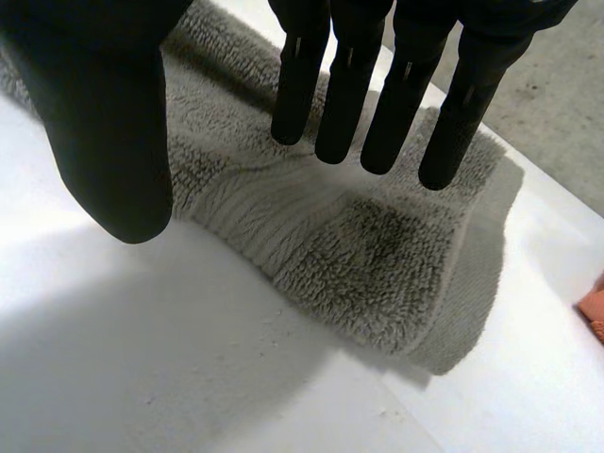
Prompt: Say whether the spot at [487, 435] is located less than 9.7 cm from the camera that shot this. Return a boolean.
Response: false

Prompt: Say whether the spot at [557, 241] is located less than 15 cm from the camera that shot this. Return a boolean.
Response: false

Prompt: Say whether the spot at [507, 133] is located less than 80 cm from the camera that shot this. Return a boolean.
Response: true

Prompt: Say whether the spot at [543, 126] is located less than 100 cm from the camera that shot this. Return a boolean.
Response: true

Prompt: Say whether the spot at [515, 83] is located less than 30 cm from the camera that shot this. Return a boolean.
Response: false

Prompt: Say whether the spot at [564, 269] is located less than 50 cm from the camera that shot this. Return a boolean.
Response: true

